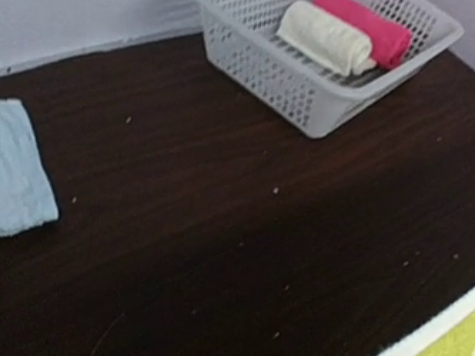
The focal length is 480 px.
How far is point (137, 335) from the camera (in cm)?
34.1
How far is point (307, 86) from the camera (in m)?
0.492
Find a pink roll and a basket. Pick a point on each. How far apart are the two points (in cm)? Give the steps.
Pink roll: at (391, 37), depth ~ 66.8 cm
Basket: at (244, 2), depth ~ 63.2 cm
Gap across the image ~ 21.1 cm
Depth gap = 66.8 - 63.2 = 3.6 cm
Total distance = sqrt(gap across the image**2 + depth gap**2) = sqrt(21.1**2 + 3.6**2) = 21.4 cm
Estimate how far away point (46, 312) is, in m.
0.327
